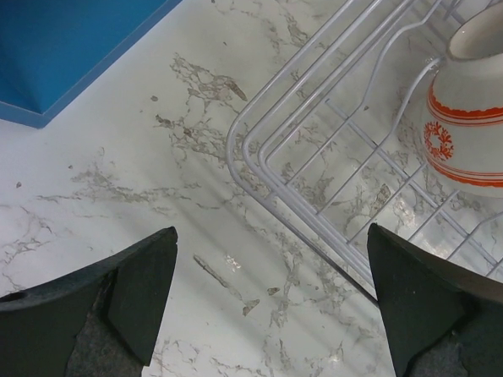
**Horizontal direction for moving the orange-and-white bowl at (482, 115) to the dish rack at (322, 149)? (left/right)**
Left.

**Does the dish rack at (322, 149) have to move farther from or closer to the camera to get to the orange-and-white bowl at (482, 115)?**
Closer.

